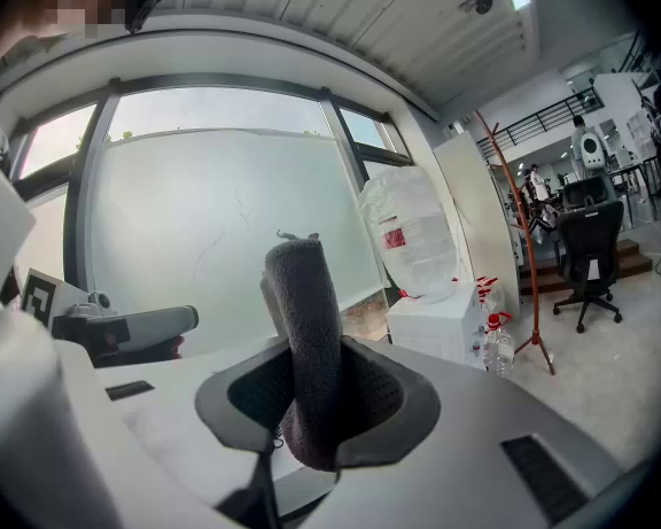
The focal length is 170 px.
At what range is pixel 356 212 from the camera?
4.060ft

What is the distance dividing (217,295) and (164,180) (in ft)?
2.072

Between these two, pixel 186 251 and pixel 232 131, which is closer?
pixel 186 251

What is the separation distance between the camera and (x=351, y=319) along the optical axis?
1226 millimetres

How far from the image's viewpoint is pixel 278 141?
0.950 metres

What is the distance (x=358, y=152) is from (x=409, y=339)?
1.291m

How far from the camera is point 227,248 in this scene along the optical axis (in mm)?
736

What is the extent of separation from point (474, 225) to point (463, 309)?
1.436 metres

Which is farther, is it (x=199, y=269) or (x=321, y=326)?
(x=199, y=269)

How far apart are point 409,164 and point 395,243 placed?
5.459 ft

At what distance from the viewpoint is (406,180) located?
1.635 ft

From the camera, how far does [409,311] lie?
1.914 ft

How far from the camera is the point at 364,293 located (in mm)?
1174

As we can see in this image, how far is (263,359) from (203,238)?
0.834 m

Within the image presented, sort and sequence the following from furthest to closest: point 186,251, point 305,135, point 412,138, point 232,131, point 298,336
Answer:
point 412,138 → point 305,135 → point 232,131 → point 186,251 → point 298,336

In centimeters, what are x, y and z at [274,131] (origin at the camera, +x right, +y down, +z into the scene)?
(-36.5, -89.5, 94.3)

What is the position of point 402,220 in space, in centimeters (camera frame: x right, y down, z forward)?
(23.1, -13.8, 52.8)

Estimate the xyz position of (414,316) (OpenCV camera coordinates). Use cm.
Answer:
(28.3, 17.5, 54.8)

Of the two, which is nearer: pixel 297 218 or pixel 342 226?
pixel 297 218

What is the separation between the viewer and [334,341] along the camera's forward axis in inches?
3.60

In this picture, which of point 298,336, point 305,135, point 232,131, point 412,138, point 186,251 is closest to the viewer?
point 298,336

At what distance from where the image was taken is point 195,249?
25.68 inches

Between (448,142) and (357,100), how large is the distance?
1.045 meters
